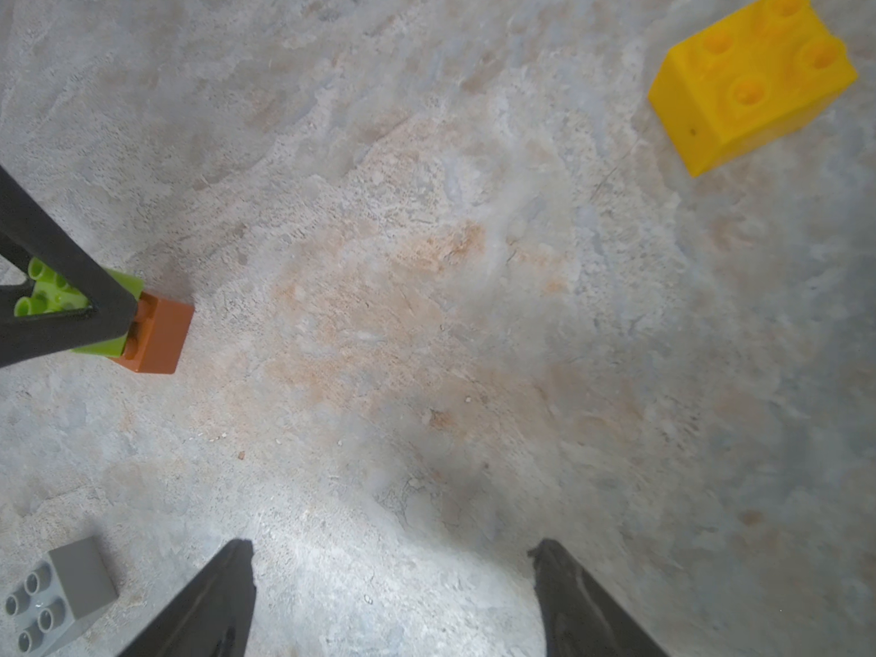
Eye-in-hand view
How far ahead, along the approach direction, is the yellow square plastic brick from the gripper fingers? Measure in millimetres.
approx. 61 millimetres
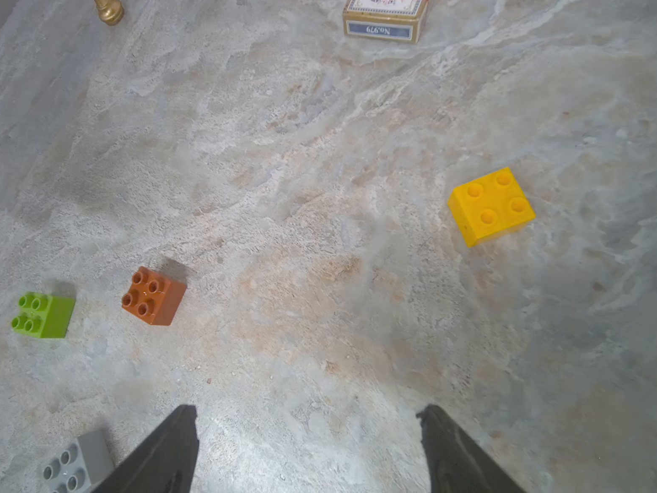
How far ahead, along the approach direction, is the green brick @ x=44, y=318 from the gripper fingers? Measure in millimetres.
approx. 123 millimetres
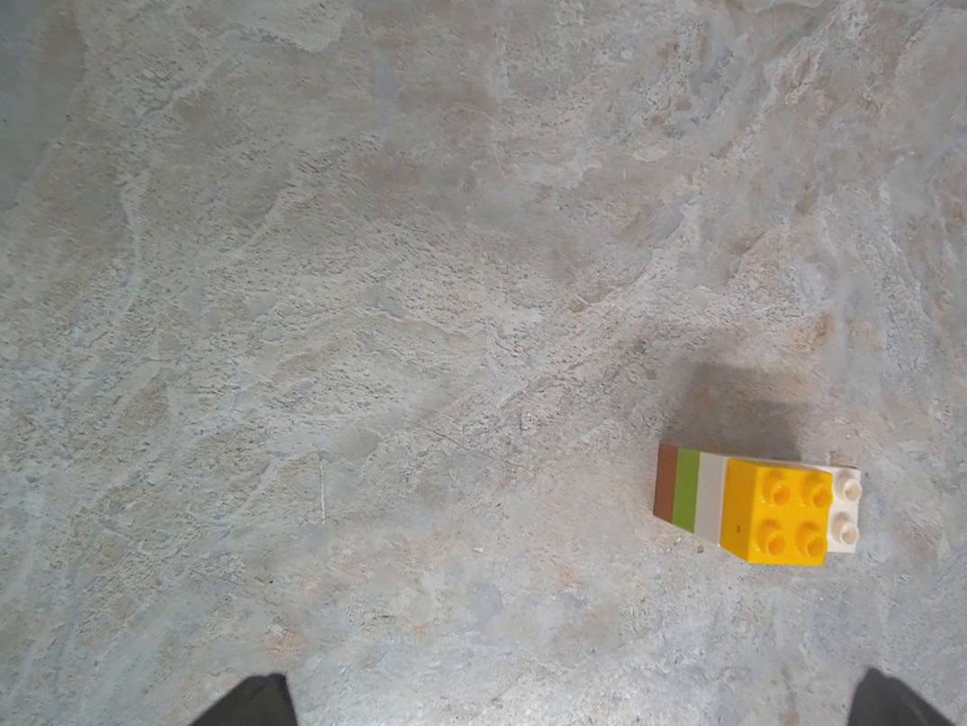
How far ahead, along the approach direction, is the yellow lego brick from the gripper fingers? Measure in millimetres.
approx. 99 millimetres
